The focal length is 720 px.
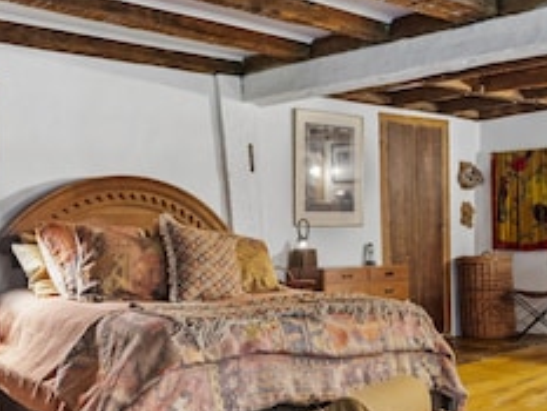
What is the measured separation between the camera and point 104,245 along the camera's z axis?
4061 mm

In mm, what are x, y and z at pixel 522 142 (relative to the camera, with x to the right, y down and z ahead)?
(2492, -632, 6888)

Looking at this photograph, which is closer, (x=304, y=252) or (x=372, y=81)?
(x=372, y=81)

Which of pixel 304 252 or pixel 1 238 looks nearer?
pixel 1 238

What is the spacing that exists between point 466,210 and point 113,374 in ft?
16.6

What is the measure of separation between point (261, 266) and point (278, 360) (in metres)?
1.54

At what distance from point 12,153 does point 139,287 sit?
136cm

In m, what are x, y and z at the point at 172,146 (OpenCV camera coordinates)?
(-0.68, -0.41, 5.34)

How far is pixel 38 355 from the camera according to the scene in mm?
3455

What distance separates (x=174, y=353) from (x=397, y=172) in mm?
4227

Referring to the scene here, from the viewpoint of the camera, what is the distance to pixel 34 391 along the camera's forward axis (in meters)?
3.38

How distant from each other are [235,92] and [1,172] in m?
1.75

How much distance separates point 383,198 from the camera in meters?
6.45

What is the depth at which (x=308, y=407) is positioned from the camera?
3.05 metres

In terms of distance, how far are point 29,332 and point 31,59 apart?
6.26 feet

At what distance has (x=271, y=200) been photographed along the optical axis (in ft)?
18.9

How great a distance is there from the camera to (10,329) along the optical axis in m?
4.01

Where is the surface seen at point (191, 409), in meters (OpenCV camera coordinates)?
(-0.29, 0.77, 2.76)

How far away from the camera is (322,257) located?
6041 mm

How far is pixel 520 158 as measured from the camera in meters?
6.86
